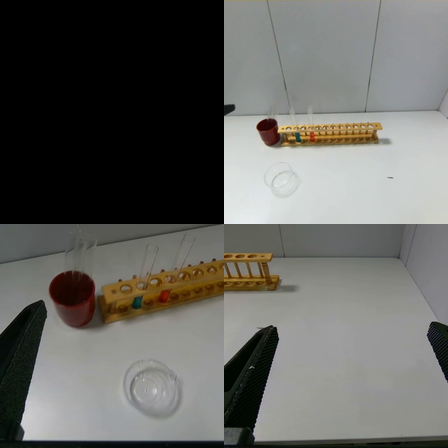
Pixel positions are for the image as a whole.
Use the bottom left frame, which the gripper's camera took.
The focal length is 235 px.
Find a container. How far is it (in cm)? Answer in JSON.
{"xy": [151, 386], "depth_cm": 43.0}
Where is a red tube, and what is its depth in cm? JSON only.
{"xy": [166, 293], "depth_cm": 48.1}
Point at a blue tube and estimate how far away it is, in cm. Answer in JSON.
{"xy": [138, 296], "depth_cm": 43.1}
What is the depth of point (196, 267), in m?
0.459
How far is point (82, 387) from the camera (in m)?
0.429
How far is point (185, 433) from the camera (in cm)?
39.3
